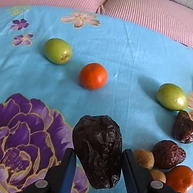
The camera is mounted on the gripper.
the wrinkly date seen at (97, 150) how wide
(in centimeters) About 3.3 centimeters across.
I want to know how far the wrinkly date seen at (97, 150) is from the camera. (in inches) 4.2 inches.
